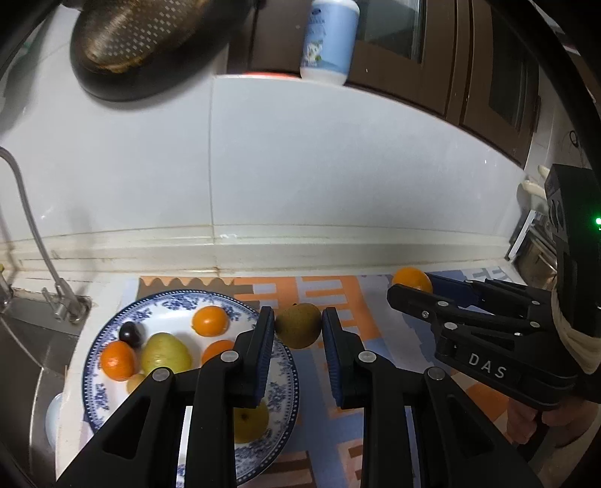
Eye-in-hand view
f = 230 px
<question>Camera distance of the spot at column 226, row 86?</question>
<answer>Roughly 18.2 cm.</answer>
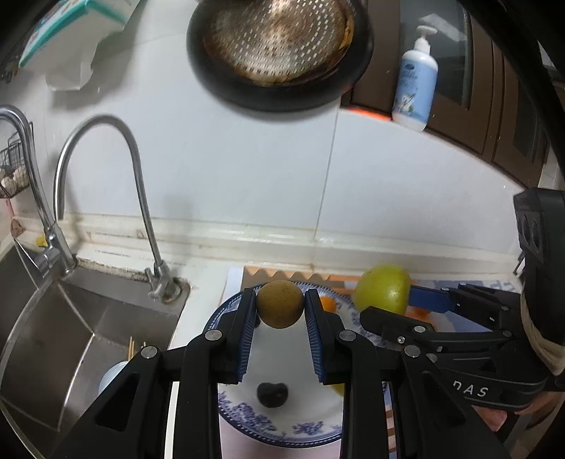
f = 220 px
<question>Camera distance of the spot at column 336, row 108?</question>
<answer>Roughly 23.2 cm.</answer>
